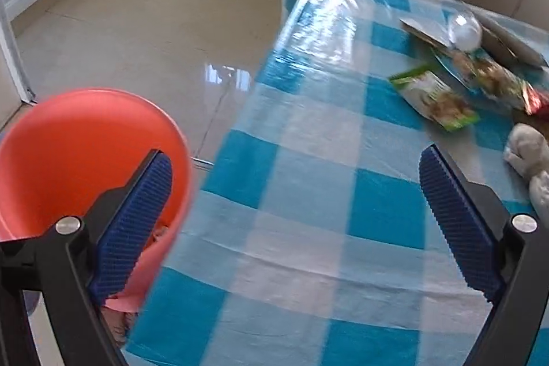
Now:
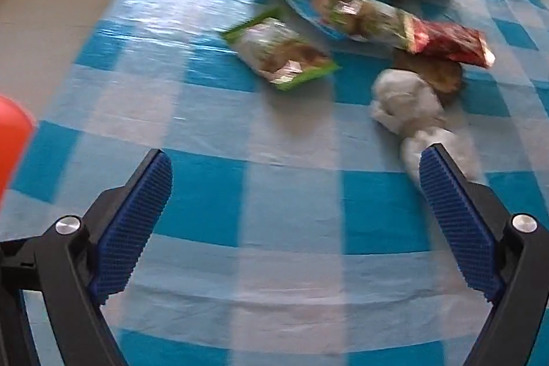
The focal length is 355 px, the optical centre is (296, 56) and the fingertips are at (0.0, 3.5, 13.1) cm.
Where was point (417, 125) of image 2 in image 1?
[541, 167]
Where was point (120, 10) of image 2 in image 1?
[291, 41]
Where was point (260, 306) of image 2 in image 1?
[441, 295]
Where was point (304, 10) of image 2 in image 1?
[450, 68]
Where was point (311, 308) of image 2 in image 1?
[474, 297]
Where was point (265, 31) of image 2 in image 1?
[427, 81]
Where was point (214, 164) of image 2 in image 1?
[399, 184]
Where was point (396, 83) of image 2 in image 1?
[527, 134]
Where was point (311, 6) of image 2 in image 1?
[452, 65]
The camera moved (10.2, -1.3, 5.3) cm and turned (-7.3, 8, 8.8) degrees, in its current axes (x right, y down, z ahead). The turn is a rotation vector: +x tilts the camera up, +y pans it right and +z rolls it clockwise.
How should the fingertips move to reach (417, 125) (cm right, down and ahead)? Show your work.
In image 1: (541, 167)
Lens distortion: too large to triangulate
Depth by eye ~ 21.6 cm
Right of the camera ~ 7.8 cm
Down from the camera ~ 4.5 cm
From the fingertips = (right, down, depth) - fingertips = (7.8, 4.5, 21.6) - (0.0, 3.5, 13.1) = (7.8, 1.0, 8.5) cm
Would closing now pinch that exact spot? no
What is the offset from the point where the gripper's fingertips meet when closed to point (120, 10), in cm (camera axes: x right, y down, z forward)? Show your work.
In image 1: (291, 41)
Lens distortion: too large to triangulate
Depth by eye ~ 29.7 cm
Right of the camera ~ -16.2 cm
Down from the camera ~ -4.2 cm
From the fingertips = (right, down, depth) - fingertips = (-16.2, -4.2, 29.7) - (0.0, 3.5, 13.1) = (-16.2, -7.7, 16.6) cm
Would closing now pinch that exact spot? no
